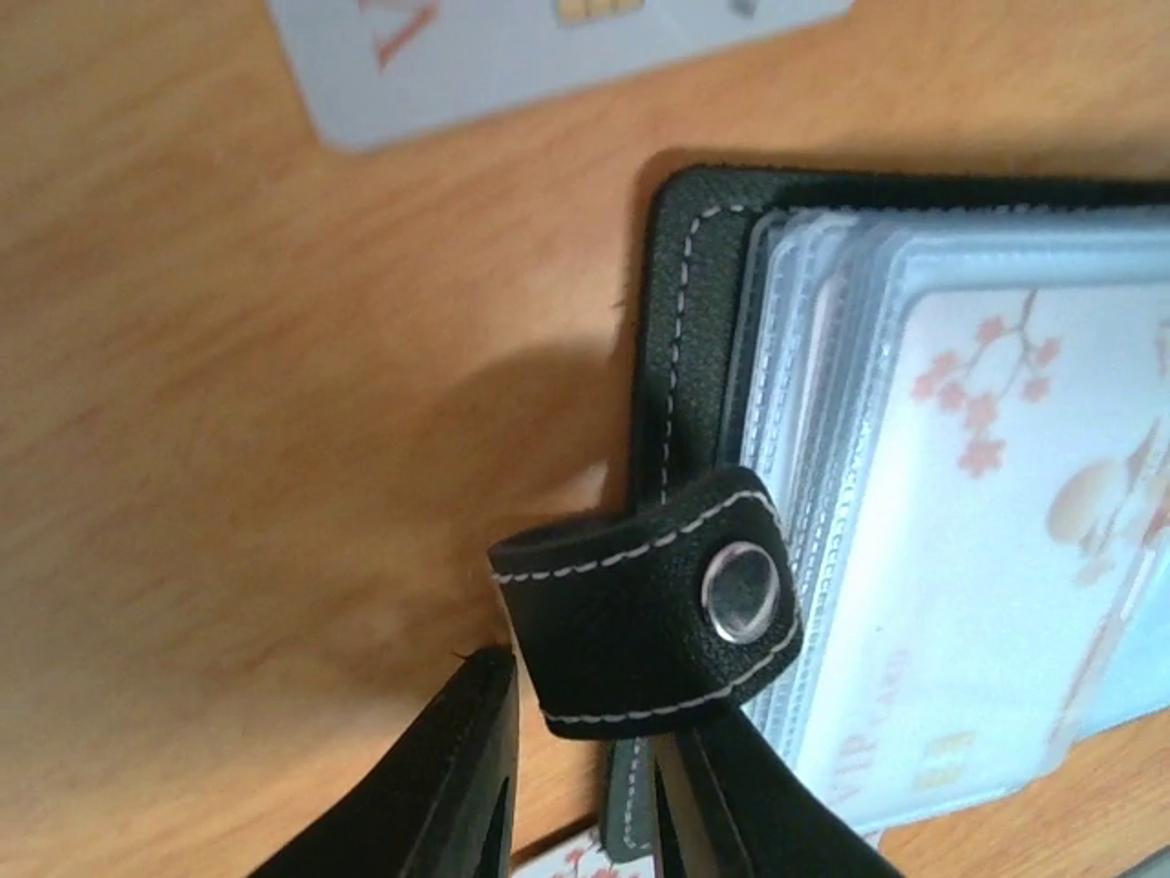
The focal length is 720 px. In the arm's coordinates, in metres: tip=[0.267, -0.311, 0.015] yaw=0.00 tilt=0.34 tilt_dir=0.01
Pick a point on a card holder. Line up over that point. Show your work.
Card holder: pixel (708, 251)
Going straight down, the gripper lands at: (572, 661)
Error right in the image ≈ 0.014 m
Error up in the image ≈ 0.056 m
Image right, in the arm's axes = (cos(yaw), sin(yaw)) = (cos(0.00), sin(0.00)) = (1.000, 0.000)
Image up, in the arm's axes = (-sin(yaw), cos(yaw)) = (0.000, 1.000)
Move = error right * image right + error up * image up = 0.014 * (1.000, 0.000) + 0.056 * (0.000, 1.000) = (0.014, 0.056) m
Target = tip + move = (0.267, -0.311) + (0.014, 0.056) = (0.281, -0.255) m
Distance to move = sqrt(0.014^2 + 0.056^2) = 0.058 m
Lined up before the move (within 0.02 m)? 0.058 >= 0.02, so no
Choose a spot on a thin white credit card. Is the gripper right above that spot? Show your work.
Thin white credit card: pixel (388, 68)
Going straight down, the gripper lands at: (572, 661)
Error right in the image ≈ -0.017 m
Error up in the image ≈ 0.073 m
Image right, in the arm's axes = (cos(yaw), sin(yaw)) = (cos(0.00), sin(0.00)) = (1.000, 0.000)
Image up, in the arm's axes = (-sin(yaw), cos(yaw)) = (0.000, 1.000)
Move = error right * image right + error up * image up = -0.017 * (1.000, 0.000) + 0.073 * (0.000, 1.000) = (-0.017, 0.073) m
Target = tip + move = (0.267, -0.311) + (-0.017, 0.073) = (0.250, -0.238) m
Distance to move = sqrt((-0.017)^2 + 0.073^2) = 0.075 m
Lined up (within 0.02 m)? 0.075 >= 0.02, so no
